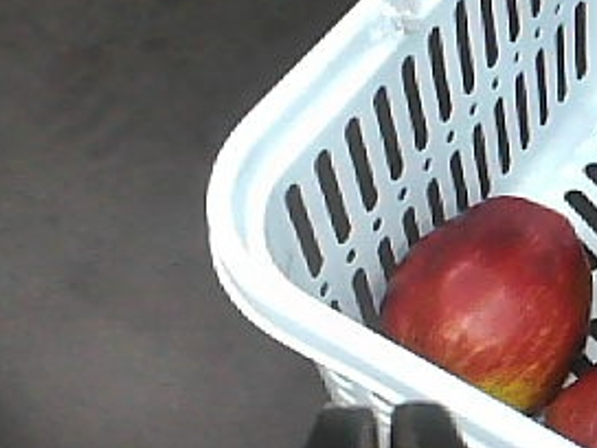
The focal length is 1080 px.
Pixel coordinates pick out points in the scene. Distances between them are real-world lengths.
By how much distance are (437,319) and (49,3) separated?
346 mm

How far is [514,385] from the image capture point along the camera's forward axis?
0.367 meters

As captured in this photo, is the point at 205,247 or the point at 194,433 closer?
the point at 194,433

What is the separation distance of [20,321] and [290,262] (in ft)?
0.600

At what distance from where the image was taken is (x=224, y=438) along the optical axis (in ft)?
1.417

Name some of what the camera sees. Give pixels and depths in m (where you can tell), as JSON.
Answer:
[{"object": "apples", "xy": [490, 297], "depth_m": 0.368}, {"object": "basket", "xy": [317, 161]}]

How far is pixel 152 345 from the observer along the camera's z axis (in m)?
0.464

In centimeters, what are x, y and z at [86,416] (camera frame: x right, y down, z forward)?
(-8.4, 7.7, 44.6)

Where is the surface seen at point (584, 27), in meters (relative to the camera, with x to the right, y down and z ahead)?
(0.124, -0.085, 0.467)

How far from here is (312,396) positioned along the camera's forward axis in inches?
17.21

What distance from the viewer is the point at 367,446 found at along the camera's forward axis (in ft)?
0.345

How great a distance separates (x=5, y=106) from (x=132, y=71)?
0.065 meters

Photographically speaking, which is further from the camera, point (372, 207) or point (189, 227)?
point (189, 227)

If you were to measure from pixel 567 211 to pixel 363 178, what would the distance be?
4.09 inches

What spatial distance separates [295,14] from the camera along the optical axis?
1.937ft

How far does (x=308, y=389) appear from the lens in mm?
440

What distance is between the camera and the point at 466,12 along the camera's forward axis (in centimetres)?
38.4

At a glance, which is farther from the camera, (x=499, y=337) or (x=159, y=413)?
(x=159, y=413)
